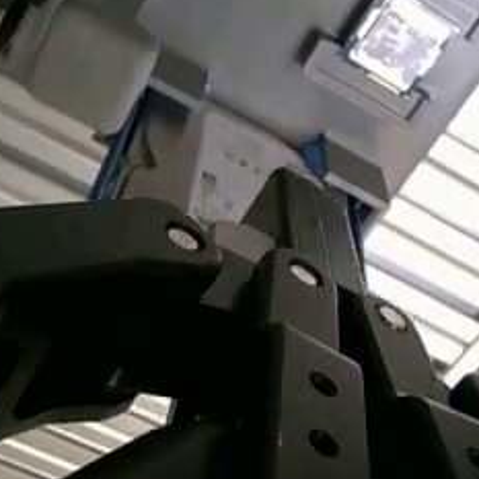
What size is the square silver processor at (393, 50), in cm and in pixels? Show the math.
Physical size ~ 3.6 cm
Edge pixels: (375, 78), (424, 4)
Size in the image = sqrt((424 - 375)**2 + (78 - 4)**2) = 89 px
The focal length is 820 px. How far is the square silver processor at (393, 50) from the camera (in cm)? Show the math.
Depth = focal length * physical size / size in the image = 820 * 3.6 / 89 = 33.2 cm
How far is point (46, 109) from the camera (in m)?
0.38
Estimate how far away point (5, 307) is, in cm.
8.6
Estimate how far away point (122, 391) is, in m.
0.11
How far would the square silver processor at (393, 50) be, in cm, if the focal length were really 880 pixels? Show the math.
Depth = focal length * physical size / size in the image = 880 * 3.6 / 89 = 35.6 cm
